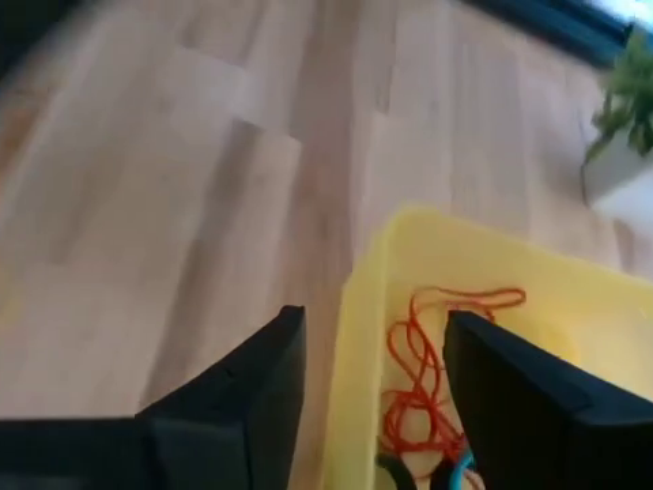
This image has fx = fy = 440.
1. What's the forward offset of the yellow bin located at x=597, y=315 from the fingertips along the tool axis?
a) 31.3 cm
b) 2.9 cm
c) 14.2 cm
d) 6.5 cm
c
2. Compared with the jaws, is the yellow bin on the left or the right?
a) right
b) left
a
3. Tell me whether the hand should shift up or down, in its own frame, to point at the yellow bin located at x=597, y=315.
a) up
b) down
b
